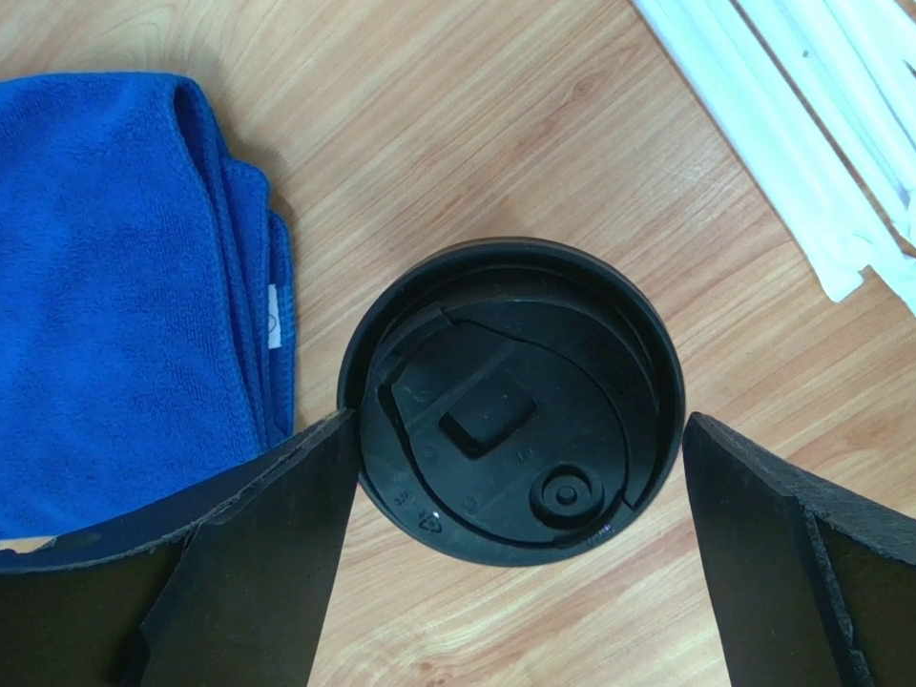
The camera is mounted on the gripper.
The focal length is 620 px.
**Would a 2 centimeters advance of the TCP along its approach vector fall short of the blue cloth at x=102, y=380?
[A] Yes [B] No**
A

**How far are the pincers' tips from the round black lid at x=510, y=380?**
1.3 centimeters.

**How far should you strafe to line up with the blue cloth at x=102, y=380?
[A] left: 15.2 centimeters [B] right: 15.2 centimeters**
A

